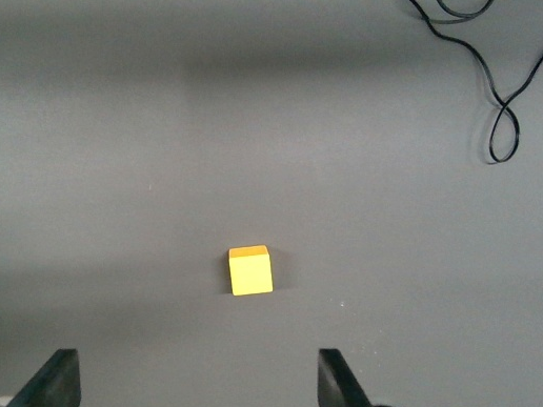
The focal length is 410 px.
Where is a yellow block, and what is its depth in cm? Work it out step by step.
Location: (248, 262)
Edge pixels: (231, 272), (271, 268)
Span in pixels = sqrt((271 - 231)**2 + (272 - 268)**2) = 40 px
Actual span ~ 5.0 cm
Distance = focal length * actual span / span in pixels = 410 * 5.0 / 40 = 51.2 cm
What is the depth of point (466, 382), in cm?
58.1
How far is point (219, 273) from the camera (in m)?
0.56
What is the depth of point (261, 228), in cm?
55.0
